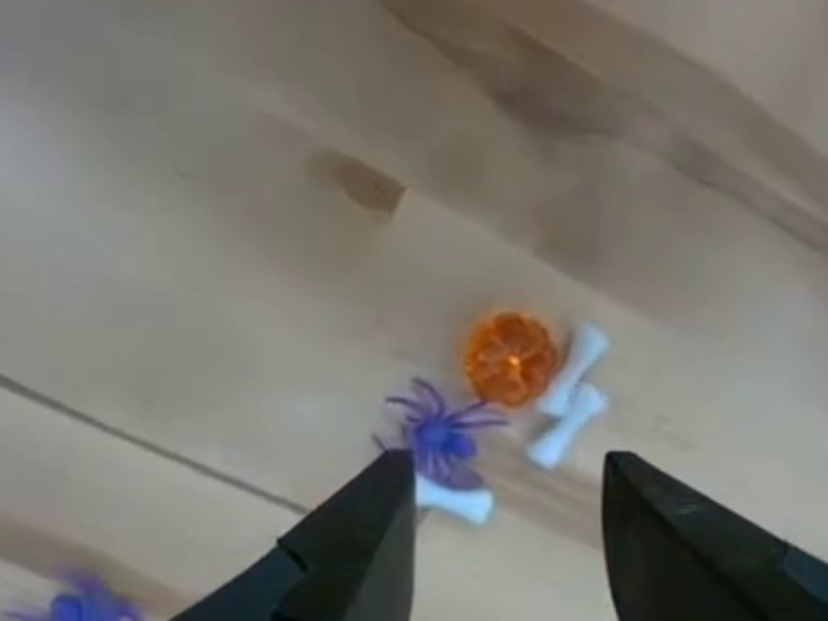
claw tip to the purple spider near (440, 436) distance: 8.0 cm.
end effector to the orange pumpkin near (512, 356) axial: 7.8 cm.
